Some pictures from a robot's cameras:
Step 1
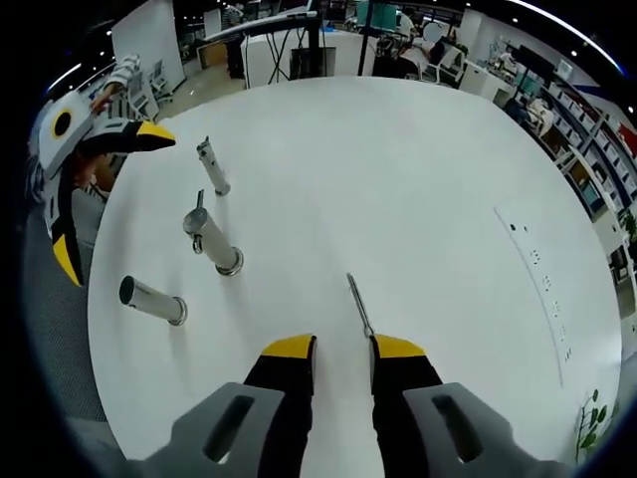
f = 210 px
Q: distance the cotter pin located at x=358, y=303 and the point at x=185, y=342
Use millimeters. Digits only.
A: 150
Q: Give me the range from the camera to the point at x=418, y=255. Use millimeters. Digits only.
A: 180
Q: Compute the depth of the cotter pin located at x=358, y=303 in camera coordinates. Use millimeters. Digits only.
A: 157
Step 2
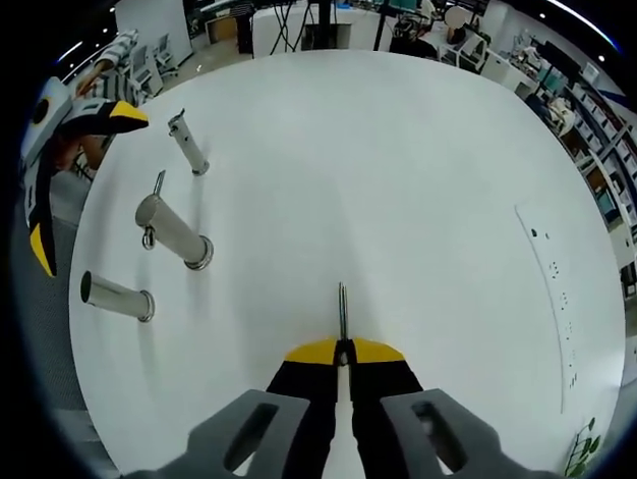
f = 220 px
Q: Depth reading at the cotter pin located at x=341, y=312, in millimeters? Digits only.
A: 129
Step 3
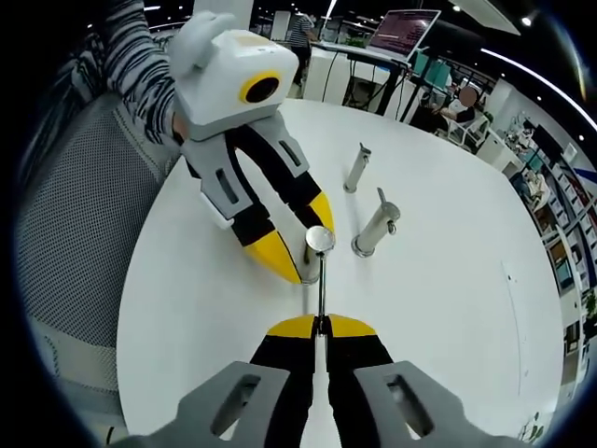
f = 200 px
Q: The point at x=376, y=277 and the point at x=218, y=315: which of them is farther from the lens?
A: point at x=376, y=277
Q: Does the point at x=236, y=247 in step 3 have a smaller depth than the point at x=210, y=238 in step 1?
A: No.
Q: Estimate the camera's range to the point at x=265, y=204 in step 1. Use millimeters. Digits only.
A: 199
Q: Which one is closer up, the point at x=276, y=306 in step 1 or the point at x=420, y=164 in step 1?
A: point at x=276, y=306 in step 1
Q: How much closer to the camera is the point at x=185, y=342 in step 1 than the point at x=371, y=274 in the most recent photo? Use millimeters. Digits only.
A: 61
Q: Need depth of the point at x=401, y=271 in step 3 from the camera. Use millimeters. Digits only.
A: 201
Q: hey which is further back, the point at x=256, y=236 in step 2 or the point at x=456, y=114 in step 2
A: point at x=456, y=114 in step 2
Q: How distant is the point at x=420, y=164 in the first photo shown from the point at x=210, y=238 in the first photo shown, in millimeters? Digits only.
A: 247
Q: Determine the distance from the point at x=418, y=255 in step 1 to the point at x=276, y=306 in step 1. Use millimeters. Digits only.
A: 129
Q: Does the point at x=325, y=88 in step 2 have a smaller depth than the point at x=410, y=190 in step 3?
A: Yes.
